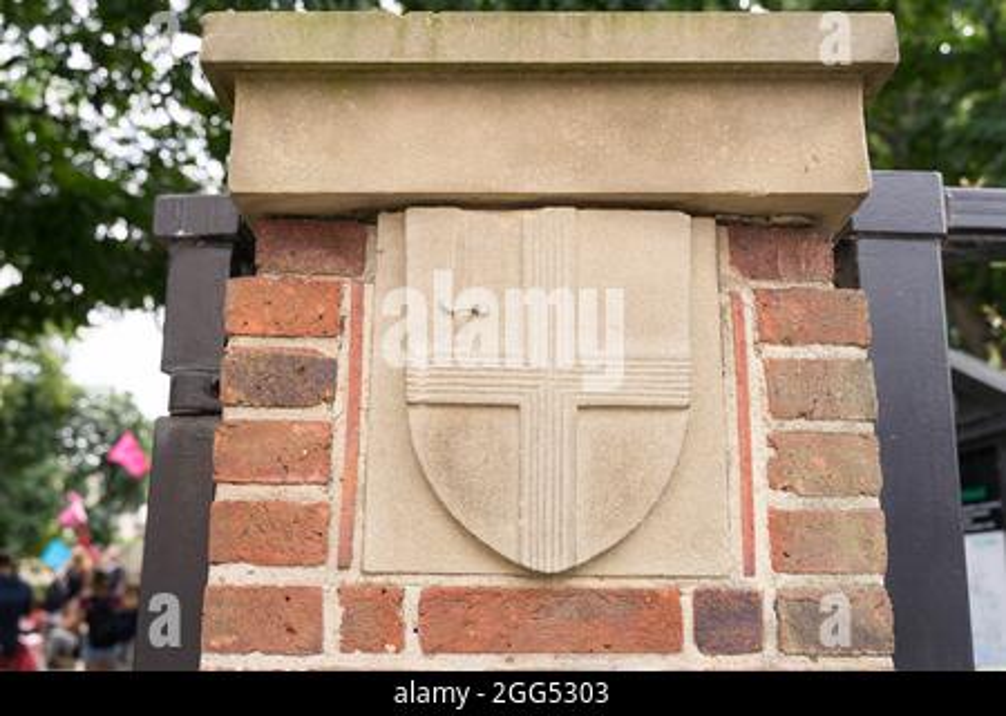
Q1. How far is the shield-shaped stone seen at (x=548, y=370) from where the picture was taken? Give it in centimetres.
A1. approximately 145.2 cm

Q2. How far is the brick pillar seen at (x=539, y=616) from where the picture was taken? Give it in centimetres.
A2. approximately 143.7 cm

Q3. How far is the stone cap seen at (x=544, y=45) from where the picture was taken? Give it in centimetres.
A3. approximately 148.2 cm

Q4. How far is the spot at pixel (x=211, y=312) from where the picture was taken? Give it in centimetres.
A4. approximately 169.9 cm

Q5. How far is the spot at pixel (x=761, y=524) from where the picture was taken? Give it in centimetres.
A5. approximately 146.8 cm

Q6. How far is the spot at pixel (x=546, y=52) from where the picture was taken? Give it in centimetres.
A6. approximately 148.1 cm

